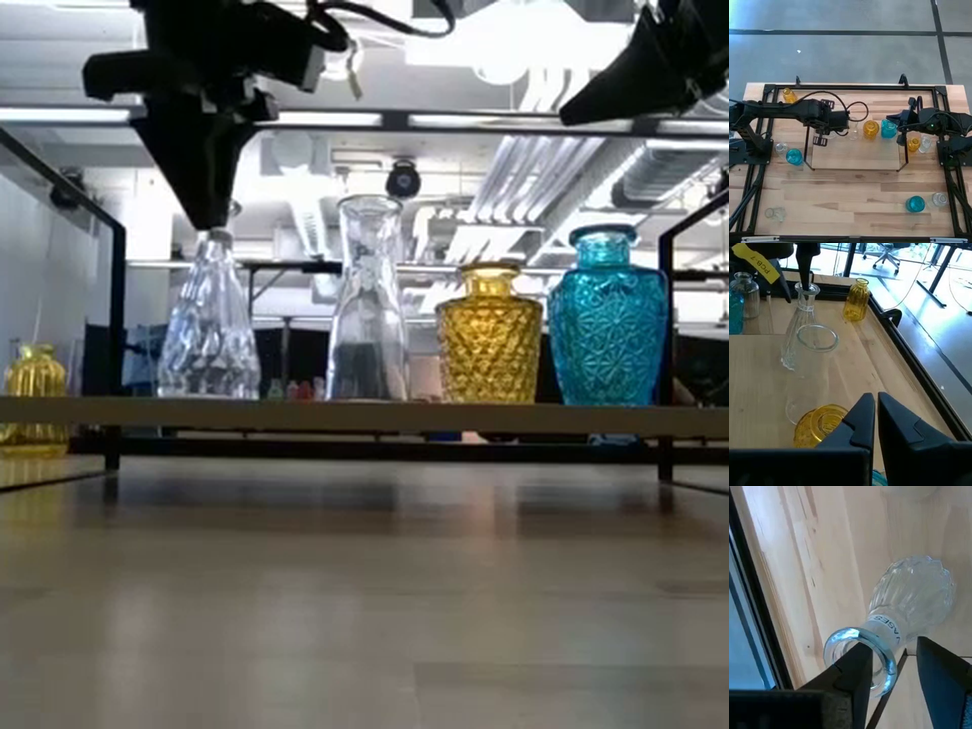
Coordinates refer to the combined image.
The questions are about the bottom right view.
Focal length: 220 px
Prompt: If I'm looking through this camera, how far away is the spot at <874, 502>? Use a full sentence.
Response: The spot at <874, 502> is at a depth of 0.251 m.

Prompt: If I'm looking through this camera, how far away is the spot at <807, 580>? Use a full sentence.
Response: The spot at <807, 580> is at a depth of 0.333 m.

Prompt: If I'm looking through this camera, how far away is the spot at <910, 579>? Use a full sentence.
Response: The spot at <910, 579> is at a depth of 0.152 m.

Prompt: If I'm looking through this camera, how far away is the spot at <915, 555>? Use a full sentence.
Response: The spot at <915, 555> is at a depth of 0.205 m.

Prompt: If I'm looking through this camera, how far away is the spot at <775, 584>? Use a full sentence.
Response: The spot at <775, 584> is at a depth of 0.365 m.

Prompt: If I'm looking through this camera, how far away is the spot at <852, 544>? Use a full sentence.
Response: The spot at <852, 544> is at a depth of 0.282 m.

